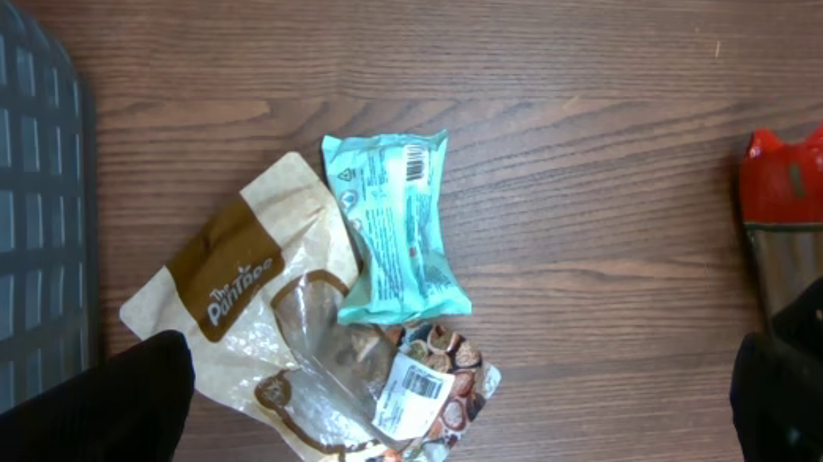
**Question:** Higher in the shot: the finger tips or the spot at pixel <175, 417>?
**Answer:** the finger tips

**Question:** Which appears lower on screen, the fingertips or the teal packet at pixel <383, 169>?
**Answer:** the fingertips

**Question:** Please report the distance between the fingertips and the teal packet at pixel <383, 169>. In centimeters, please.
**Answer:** 24.9

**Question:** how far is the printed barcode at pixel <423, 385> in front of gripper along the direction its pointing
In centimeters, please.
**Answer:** 15.3

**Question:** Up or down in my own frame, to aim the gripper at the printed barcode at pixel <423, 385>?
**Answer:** down

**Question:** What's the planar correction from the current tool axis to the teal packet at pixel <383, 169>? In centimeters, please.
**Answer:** left by 4.7, then down by 7.0

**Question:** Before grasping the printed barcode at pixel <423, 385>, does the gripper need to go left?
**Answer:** yes

